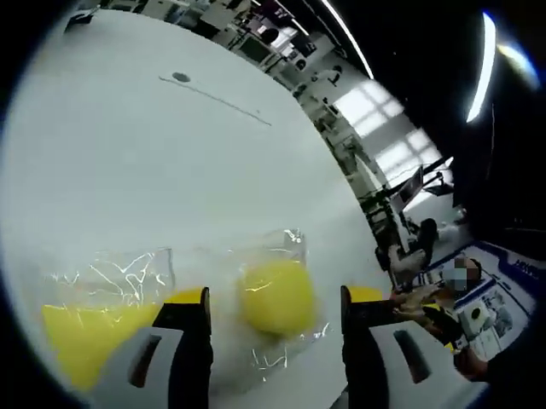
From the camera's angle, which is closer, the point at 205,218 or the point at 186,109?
the point at 205,218

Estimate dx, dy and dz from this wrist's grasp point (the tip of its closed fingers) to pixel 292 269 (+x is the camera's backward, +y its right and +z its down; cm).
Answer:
(-4.1, 1.8, 1.2)

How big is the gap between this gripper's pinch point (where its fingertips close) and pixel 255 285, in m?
0.024

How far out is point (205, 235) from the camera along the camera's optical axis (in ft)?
0.539

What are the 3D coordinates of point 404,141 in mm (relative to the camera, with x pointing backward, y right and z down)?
(-3585, 3302, -1617)

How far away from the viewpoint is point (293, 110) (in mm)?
691

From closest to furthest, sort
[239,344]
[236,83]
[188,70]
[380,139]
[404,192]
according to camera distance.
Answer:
[239,344] → [188,70] → [236,83] → [404,192] → [380,139]

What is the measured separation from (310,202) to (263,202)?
0.143 m

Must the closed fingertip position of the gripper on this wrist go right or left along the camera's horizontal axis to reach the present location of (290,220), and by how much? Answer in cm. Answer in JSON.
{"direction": "right", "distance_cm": 2.4}

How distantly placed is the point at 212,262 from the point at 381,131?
510.9 cm

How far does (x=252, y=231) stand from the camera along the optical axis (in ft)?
0.692

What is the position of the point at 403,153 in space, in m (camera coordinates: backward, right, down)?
(-3.627, 3.238, -1.293)

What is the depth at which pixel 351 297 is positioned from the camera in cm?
8.4

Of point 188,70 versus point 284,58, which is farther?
point 284,58

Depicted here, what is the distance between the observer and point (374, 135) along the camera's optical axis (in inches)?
158.37

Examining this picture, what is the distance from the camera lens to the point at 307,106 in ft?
10.663

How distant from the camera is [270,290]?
13.4 cm

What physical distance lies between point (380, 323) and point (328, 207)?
371 millimetres

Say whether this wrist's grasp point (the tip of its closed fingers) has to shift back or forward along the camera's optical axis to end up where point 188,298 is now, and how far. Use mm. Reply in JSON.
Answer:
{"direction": "back", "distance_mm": 42}

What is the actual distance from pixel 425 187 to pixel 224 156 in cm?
202.9

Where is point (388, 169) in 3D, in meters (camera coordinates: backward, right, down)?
(-3.896, 2.847, -0.902)

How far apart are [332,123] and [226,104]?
4580mm

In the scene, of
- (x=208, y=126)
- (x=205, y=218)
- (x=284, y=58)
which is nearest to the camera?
(x=205, y=218)

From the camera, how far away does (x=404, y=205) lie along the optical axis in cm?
82.8

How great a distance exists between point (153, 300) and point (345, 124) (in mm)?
5007

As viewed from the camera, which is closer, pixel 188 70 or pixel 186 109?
pixel 186 109

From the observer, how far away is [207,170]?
205 millimetres
